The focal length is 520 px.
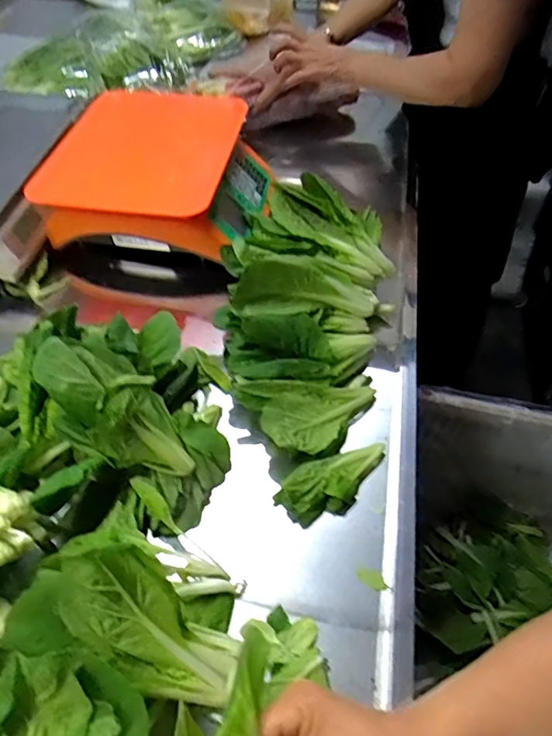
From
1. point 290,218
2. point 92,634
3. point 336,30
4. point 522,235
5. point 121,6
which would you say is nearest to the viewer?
point 92,634

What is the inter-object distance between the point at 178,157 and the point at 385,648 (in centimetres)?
60.4

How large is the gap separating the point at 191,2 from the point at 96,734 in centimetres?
121.8

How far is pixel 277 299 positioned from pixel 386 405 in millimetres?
169

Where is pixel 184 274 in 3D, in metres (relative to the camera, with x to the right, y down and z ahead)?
(-0.130, -0.132, 0.732)

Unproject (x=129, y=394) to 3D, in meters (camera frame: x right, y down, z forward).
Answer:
(-0.126, 0.023, 0.446)

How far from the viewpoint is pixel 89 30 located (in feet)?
3.34

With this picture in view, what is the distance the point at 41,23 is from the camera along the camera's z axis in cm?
126.3

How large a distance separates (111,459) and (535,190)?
44.95 inches

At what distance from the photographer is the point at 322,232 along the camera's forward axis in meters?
0.62

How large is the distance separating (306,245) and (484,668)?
0.43m

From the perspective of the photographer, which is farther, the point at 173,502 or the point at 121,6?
the point at 121,6

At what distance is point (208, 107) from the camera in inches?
27.64

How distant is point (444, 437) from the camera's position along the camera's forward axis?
81.1 centimetres

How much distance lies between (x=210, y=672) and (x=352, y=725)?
0.15 metres

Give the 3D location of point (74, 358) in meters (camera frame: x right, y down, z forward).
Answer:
(-0.179, -0.009, 0.459)

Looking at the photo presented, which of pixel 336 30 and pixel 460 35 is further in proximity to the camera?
pixel 336 30

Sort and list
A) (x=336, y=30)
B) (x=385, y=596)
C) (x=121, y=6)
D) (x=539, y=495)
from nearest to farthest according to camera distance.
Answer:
1. (x=385, y=596)
2. (x=539, y=495)
3. (x=336, y=30)
4. (x=121, y=6)

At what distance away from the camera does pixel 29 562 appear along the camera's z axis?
47.9 centimetres

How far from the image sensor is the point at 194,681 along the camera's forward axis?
0.39 m

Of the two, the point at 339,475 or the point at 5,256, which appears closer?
the point at 339,475

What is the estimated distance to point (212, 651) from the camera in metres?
0.41

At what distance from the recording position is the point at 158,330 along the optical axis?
541mm
